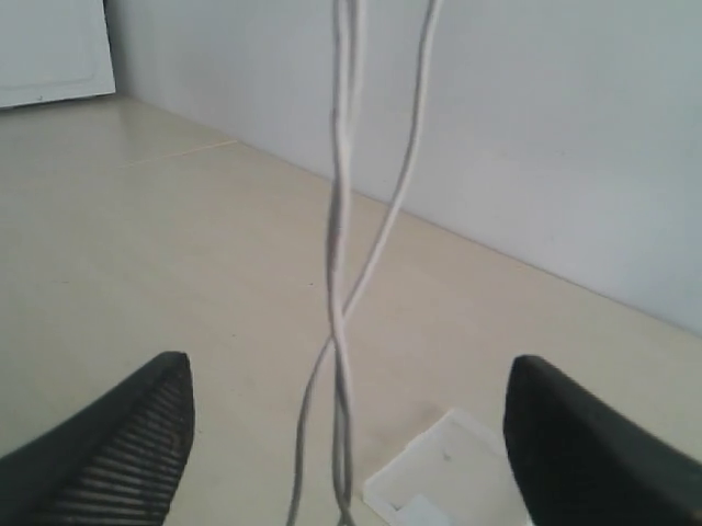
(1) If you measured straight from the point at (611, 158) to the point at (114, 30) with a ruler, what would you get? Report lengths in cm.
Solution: Around 110.1 cm, point to point.
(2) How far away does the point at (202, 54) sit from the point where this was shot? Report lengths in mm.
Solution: The camera is 1011 mm from the point at (202, 54).
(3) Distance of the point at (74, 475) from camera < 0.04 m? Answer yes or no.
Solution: No
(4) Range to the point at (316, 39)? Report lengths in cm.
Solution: Somewhere near 79.3 cm.
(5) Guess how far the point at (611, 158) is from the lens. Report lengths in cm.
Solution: That's 55.6 cm.
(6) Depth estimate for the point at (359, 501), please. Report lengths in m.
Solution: About 0.369 m.
